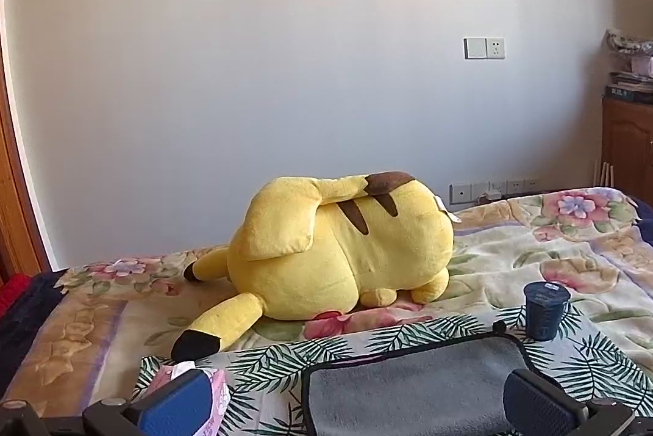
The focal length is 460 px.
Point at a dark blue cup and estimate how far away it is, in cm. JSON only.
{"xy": [544, 311], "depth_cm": 57.2}
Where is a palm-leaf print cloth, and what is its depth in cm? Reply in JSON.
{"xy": [266, 432], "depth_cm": 48.1}
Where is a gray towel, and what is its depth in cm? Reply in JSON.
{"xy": [412, 404], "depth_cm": 49.3}
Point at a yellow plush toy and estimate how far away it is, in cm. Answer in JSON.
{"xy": [339, 245], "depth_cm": 71.2}
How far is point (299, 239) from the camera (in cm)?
66.7
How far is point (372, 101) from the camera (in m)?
1.58
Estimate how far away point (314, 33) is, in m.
1.45
